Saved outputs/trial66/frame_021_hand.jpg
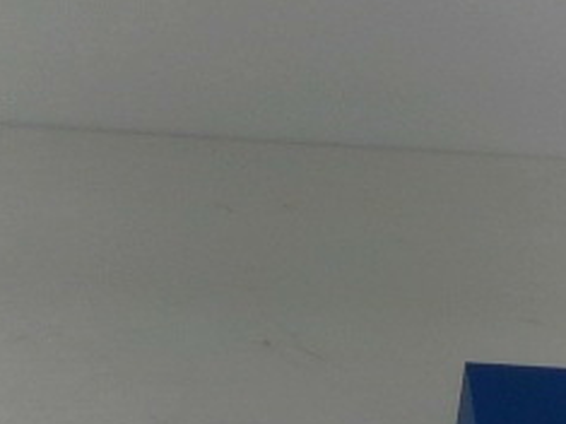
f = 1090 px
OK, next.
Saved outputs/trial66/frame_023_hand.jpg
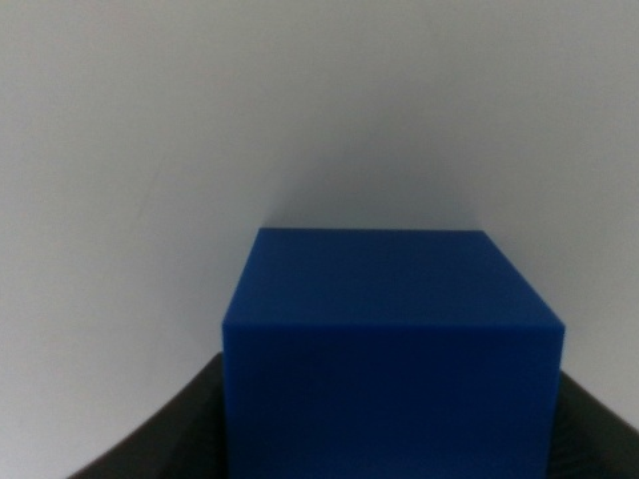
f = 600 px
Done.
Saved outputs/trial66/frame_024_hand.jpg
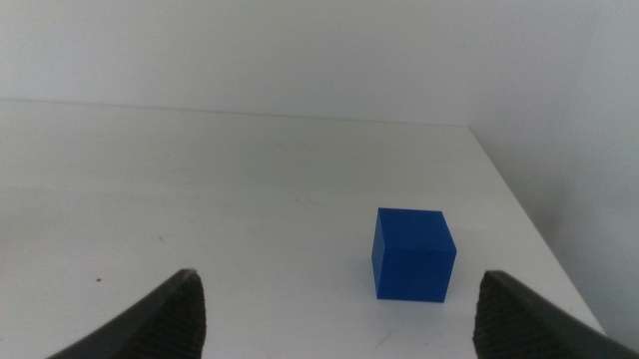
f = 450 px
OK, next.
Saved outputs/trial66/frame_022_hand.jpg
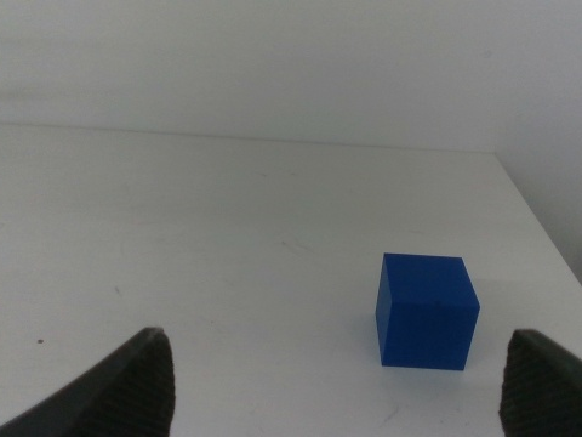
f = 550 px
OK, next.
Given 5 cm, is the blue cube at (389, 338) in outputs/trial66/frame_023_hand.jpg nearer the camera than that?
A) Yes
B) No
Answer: B) No
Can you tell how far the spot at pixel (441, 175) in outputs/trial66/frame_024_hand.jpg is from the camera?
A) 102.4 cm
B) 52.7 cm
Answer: B) 52.7 cm
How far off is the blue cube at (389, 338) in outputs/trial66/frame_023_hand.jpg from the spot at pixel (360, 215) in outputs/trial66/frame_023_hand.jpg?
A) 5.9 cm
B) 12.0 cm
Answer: A) 5.9 cm
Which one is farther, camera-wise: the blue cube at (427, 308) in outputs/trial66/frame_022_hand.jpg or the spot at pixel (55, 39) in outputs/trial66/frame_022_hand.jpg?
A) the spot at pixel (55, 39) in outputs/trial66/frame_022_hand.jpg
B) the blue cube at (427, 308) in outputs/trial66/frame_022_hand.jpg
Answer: A) the spot at pixel (55, 39) in outputs/trial66/frame_022_hand.jpg
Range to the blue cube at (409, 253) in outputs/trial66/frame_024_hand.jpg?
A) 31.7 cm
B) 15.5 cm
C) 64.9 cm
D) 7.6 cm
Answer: A) 31.7 cm
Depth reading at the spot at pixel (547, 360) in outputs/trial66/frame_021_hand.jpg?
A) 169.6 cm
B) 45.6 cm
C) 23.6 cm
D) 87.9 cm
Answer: B) 45.6 cm
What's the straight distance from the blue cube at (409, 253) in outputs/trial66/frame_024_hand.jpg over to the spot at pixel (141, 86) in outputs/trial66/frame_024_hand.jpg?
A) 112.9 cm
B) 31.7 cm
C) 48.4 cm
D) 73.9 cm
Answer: C) 48.4 cm
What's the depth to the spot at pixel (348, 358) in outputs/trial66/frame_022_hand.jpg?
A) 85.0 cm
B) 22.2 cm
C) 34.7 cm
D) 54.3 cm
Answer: C) 34.7 cm
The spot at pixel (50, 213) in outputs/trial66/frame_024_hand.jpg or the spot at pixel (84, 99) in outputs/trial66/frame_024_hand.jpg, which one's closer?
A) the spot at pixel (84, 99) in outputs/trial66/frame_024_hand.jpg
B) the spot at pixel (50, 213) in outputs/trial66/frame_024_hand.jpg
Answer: B) the spot at pixel (50, 213) in outputs/trial66/frame_024_hand.jpg
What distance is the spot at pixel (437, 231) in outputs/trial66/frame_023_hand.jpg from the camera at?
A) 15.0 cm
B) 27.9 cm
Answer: A) 15.0 cm
